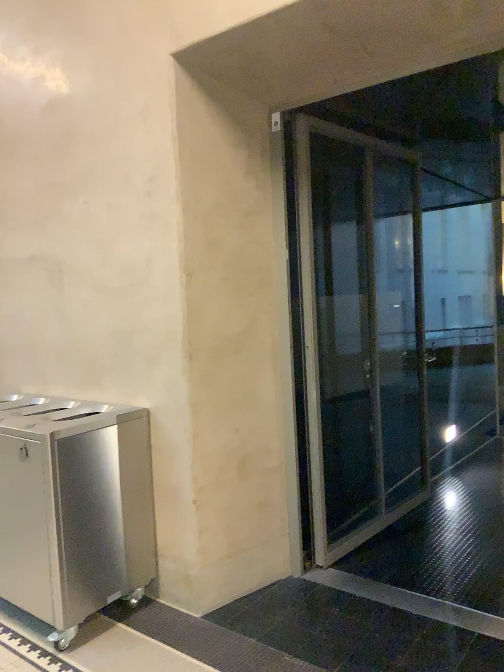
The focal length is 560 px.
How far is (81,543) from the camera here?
2.52 metres

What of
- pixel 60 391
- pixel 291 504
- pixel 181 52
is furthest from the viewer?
pixel 60 391

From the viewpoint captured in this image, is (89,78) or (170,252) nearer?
(170,252)

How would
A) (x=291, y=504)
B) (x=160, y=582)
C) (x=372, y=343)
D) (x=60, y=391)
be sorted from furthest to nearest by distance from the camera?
(x=372, y=343), (x=60, y=391), (x=291, y=504), (x=160, y=582)

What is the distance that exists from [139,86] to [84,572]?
2.30 m

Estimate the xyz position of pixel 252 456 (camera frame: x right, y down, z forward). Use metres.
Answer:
(0.01, 0.68, 2.94)

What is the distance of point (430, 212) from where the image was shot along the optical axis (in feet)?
13.1

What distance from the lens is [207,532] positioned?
2.77m

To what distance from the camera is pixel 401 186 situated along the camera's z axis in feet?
12.9

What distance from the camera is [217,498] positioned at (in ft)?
9.20

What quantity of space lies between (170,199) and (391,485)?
2.50m

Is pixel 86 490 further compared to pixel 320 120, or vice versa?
pixel 320 120

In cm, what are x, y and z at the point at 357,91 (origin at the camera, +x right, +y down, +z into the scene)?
(58, -130, 305)

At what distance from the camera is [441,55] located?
2361 millimetres

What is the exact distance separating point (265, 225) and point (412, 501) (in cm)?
232

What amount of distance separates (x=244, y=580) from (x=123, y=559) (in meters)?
0.63

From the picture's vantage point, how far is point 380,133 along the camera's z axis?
3.60 m

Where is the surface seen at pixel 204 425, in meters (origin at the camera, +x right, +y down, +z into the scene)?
(-0.23, 0.48, 2.76)

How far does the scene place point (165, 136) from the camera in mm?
2619

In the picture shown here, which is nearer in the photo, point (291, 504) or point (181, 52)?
point (181, 52)

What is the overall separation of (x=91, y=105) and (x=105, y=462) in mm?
1841

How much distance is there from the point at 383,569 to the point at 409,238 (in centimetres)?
221

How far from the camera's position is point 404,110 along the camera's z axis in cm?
364
